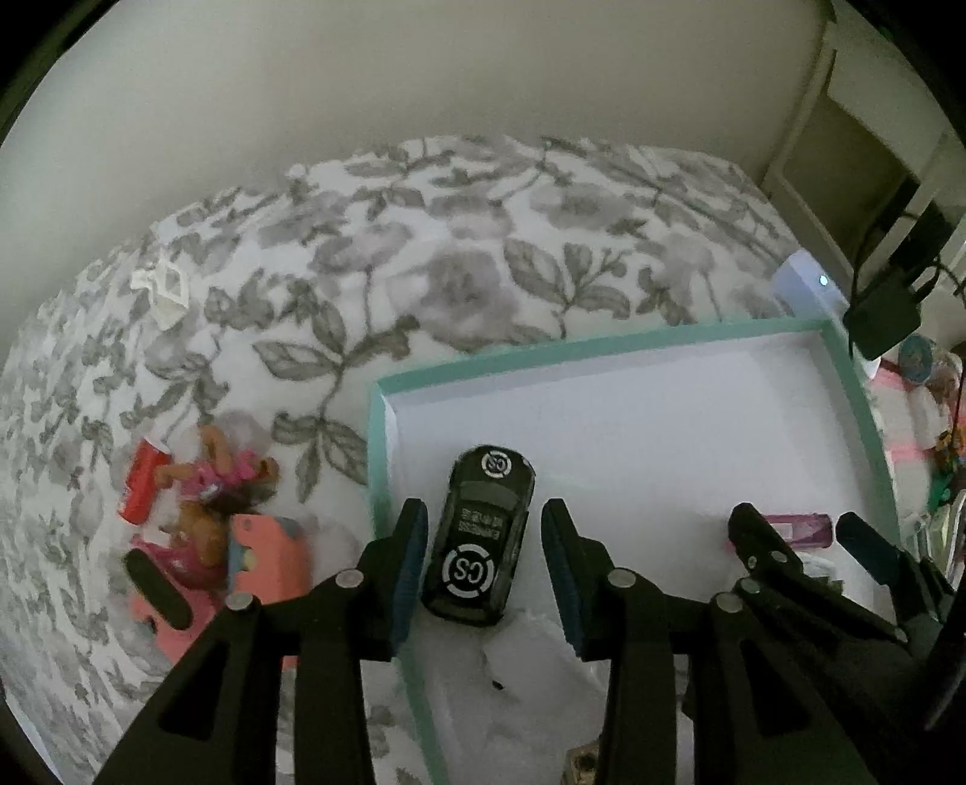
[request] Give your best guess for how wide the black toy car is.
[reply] 0.030 metres
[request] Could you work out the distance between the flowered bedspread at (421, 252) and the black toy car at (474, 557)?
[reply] 0.179 metres
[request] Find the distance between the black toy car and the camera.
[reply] 0.121 metres
